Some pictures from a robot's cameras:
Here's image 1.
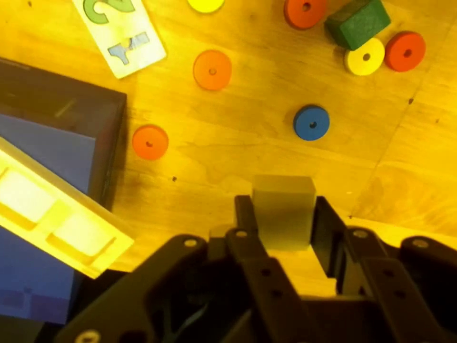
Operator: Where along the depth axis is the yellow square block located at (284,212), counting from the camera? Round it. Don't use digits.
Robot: Six inches.
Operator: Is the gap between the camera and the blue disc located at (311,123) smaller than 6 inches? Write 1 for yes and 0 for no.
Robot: 0
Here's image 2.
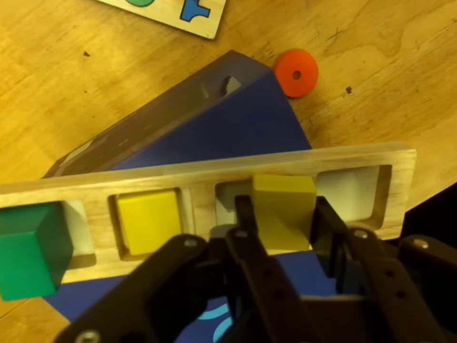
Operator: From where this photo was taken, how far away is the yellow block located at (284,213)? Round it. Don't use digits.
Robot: Six inches.
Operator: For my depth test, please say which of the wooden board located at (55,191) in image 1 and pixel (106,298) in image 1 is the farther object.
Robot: The wooden board located at (55,191) in image 1.
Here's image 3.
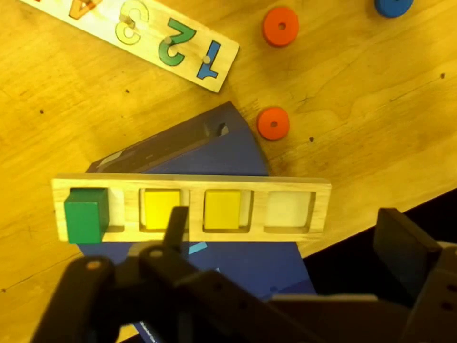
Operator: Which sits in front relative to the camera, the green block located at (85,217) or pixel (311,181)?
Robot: The green block located at (85,217).
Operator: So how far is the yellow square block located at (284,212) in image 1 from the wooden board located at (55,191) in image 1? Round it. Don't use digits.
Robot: Seven inches.
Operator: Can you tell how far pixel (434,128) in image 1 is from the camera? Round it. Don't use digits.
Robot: Fifteen inches.
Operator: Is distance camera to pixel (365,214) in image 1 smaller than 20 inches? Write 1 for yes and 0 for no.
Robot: 1
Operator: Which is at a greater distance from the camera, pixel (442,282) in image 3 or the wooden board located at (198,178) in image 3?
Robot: The wooden board located at (198,178) in image 3.
